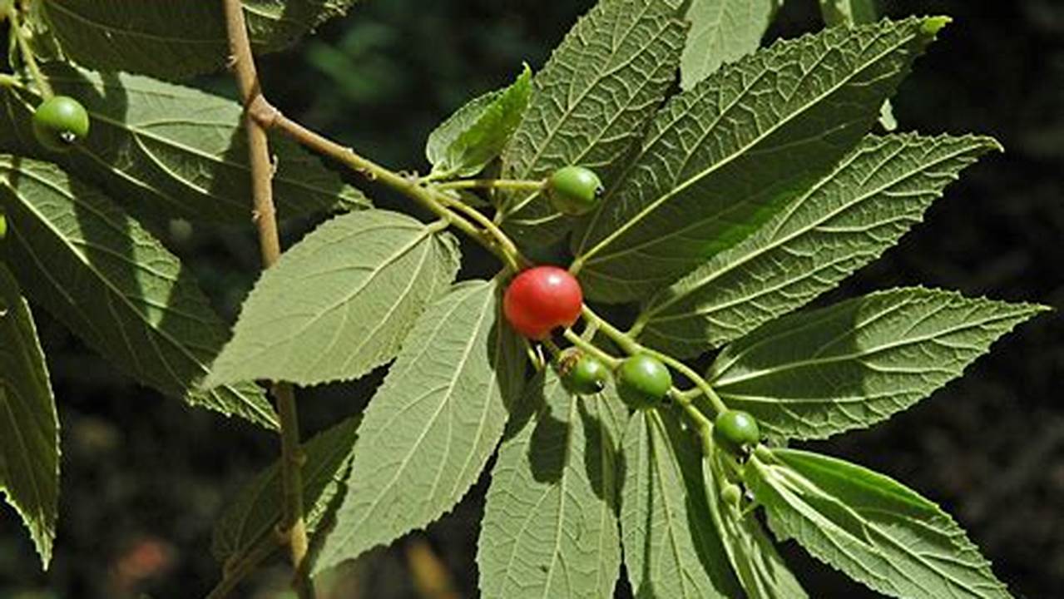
(1) Tell me the distance from the camera to the round fruit seen at (x=542, y=301). Answer in mm.
Solution: 395 millimeters.
(2) depth from camera for the leaf with toothed edge seen at (x=739, y=151)
Answer in mm.
Solution: 399 millimeters.
(3) How far back from the lens is the leaf underside seen at (x=811, y=243) in mm?
Solution: 410 millimeters.
(4) What distance is the spot at pixel (x=837, y=107) from the camera at in mm?
Solution: 391 millimeters.
(5) Estimate the distance from the camera to the spot at pixel (x=883, y=336). Answer in mm.
Solution: 409 millimeters.
(6) Depth estimate for the spot at pixel (x=712, y=482), please. Answer in mm.
Solution: 407 millimeters.
(7) Distance, the spot at pixel (x=837, y=107) to the leaf with toothed edge seen at (x=739, y=151) in mm?
Solution: 17 millimeters.
